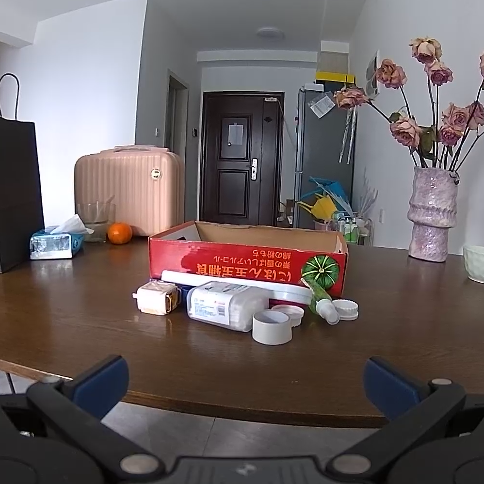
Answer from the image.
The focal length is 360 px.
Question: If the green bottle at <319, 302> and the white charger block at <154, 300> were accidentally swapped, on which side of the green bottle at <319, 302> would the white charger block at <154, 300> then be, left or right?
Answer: right

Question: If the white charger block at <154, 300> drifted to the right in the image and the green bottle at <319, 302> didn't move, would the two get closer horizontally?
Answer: yes

